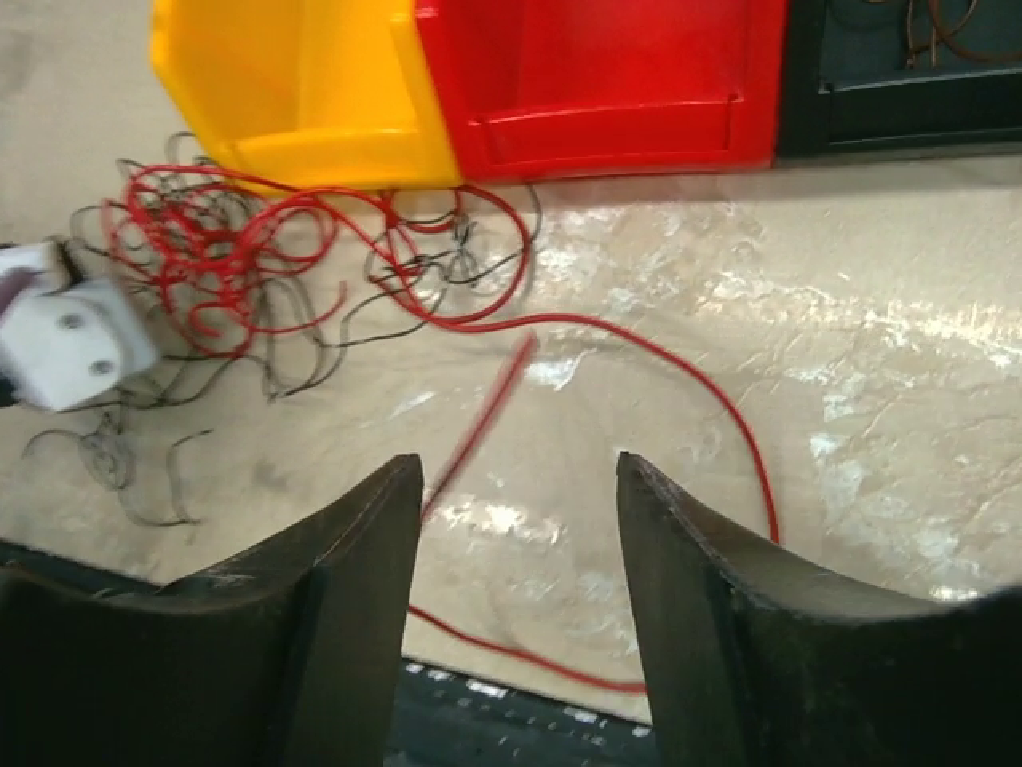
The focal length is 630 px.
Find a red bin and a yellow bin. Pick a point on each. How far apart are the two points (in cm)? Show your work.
Red bin: pixel (554, 88), depth: about 27.6 cm
Yellow bin: pixel (299, 91), depth: about 32.1 cm
Difference across the image: about 13.1 cm
Depth difference = 32.1 - 27.6 = 4.5 cm
Total distance = sqrt(difference across the image^2 + depth difference^2) = sqrt(13.1^2 + 4.5^2) = 13.9 cm
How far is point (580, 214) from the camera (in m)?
0.274
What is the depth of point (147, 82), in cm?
36.1
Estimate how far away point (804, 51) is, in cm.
19.2
